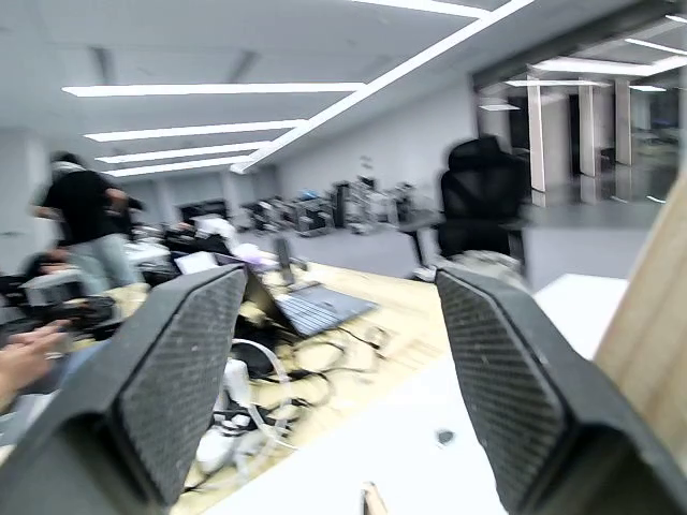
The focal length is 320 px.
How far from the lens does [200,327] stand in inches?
2.86

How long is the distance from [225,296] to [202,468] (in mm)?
483

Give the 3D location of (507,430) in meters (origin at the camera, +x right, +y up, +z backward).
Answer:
(0.032, -0.032, -0.063)

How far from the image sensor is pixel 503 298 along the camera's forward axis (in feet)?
0.223

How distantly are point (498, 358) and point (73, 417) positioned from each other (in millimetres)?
72

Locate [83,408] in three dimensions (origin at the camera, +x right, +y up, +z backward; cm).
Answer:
(-3.8, -2.1, -4.8)

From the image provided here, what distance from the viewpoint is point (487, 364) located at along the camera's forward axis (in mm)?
69

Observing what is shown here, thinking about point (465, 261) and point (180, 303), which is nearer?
point (180, 303)

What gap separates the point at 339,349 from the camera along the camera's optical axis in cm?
71.1

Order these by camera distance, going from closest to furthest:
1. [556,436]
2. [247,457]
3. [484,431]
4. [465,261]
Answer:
[556,436] < [484,431] < [247,457] < [465,261]

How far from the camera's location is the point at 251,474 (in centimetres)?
44.2

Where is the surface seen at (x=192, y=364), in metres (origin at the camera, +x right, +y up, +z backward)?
(-0.032, -0.021, -0.070)

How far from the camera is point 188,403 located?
0.068 meters

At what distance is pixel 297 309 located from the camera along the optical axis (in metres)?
0.992

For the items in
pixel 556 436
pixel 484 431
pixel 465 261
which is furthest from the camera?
pixel 465 261

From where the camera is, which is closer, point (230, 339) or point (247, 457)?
point (230, 339)

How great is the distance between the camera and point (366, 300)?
3.140 feet

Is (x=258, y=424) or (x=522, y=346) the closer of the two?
(x=522, y=346)

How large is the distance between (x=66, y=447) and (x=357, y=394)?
550 millimetres

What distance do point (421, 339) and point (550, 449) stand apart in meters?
0.651

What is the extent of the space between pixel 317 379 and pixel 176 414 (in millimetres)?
587

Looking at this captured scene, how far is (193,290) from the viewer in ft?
0.237

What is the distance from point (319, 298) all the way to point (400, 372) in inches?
20.56
